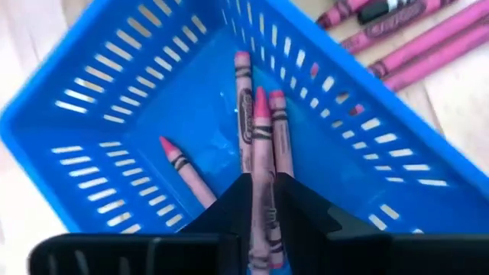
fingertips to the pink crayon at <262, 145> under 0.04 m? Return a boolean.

true

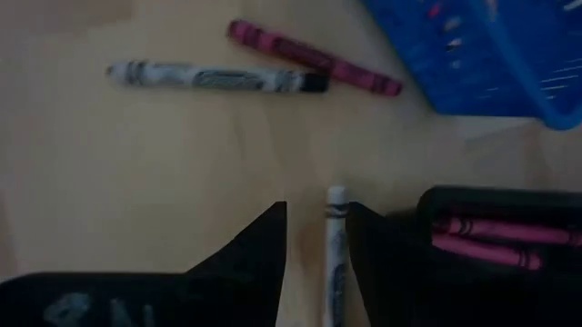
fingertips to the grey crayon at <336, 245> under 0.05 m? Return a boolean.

true

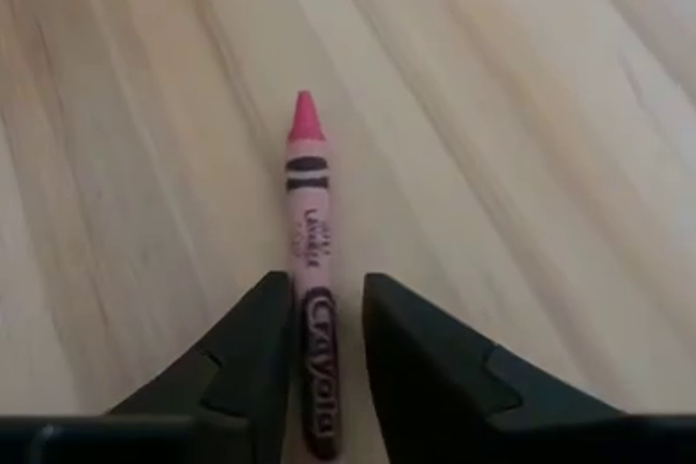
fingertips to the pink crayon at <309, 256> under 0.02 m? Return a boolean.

true

